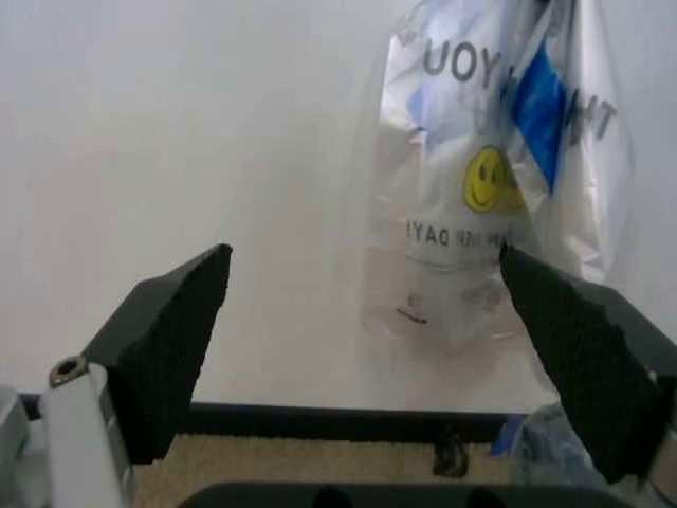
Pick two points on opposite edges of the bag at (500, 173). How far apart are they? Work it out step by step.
Physical size ~ 25.7 cm
Endpoints: (376, 165), (627, 182)
Size in the image = sqrt((627 - 376)**2 + (182 - 165)**2) = 252 px
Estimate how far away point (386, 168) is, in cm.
38.6
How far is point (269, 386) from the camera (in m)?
0.550
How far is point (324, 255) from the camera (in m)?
0.474
